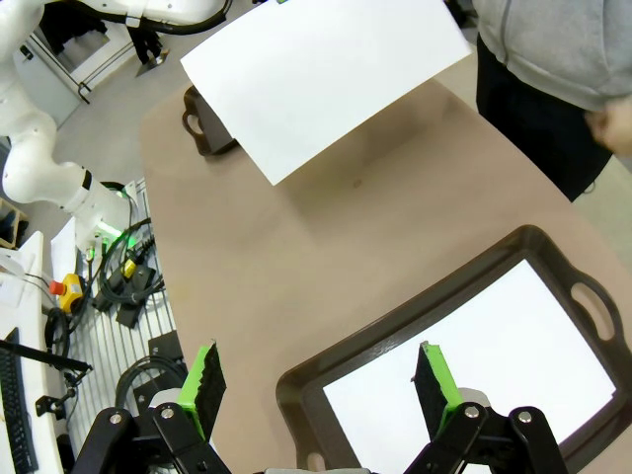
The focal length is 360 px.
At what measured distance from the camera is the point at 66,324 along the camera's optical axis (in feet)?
2.456

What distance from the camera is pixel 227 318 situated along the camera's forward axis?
500 mm

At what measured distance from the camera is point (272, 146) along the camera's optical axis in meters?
0.372

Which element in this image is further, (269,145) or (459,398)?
(269,145)

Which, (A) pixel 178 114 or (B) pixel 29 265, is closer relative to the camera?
(A) pixel 178 114

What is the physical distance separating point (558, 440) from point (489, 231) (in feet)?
0.926

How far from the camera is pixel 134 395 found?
2.091 ft

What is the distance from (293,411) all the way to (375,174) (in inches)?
13.93

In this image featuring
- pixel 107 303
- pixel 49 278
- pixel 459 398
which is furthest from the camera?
pixel 49 278

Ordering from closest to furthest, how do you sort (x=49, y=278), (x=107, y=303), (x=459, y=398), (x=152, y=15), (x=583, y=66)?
(x=459, y=398), (x=583, y=66), (x=152, y=15), (x=107, y=303), (x=49, y=278)

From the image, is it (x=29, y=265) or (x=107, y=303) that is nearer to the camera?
(x=107, y=303)

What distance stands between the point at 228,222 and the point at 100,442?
1.712 ft

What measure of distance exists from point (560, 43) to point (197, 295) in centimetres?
65.6

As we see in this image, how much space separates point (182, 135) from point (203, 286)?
390 mm

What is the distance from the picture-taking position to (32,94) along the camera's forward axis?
2791 millimetres

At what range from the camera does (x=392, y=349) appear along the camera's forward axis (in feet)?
1.333

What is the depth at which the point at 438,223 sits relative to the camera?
464 millimetres

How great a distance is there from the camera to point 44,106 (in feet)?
9.817

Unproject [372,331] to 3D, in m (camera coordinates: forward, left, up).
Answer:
(0.407, -0.064, -0.100)

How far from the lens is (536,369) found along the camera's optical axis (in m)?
0.340

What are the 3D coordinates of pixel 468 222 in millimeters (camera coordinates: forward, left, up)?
(451, -203, 31)

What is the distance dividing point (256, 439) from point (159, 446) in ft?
1.244

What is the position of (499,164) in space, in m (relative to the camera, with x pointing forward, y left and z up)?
(0.472, -0.268, 0.120)
